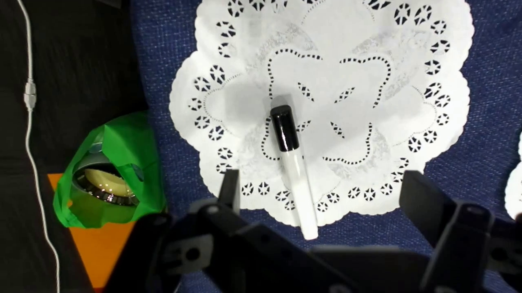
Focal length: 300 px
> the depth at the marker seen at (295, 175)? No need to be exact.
264 mm.
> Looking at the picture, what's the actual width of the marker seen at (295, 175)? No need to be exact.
17 mm.
